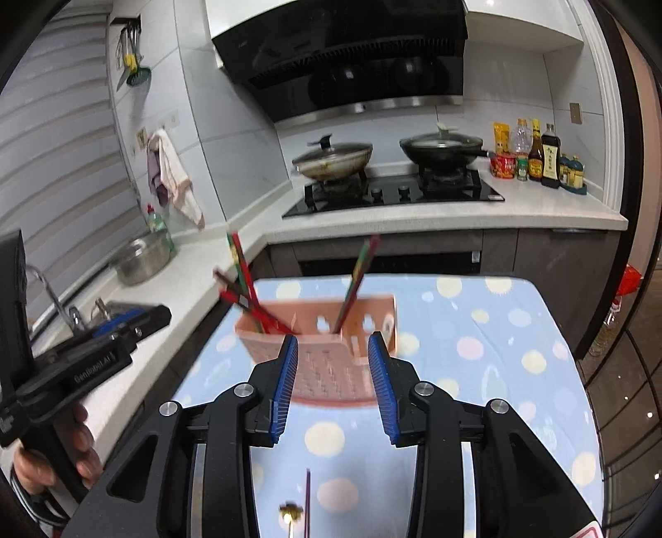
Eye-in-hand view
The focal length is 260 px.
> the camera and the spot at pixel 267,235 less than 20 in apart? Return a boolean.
False
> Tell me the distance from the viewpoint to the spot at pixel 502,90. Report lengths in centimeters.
Approx. 74.6 cm
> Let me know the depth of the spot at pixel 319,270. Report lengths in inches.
Approx. 33.6 in
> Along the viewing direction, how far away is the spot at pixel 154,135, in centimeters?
Approx. 63.7 cm
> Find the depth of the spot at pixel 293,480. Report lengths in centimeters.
Approx. 24.0 cm
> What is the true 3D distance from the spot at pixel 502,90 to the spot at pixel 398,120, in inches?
Approx. 22.1 in
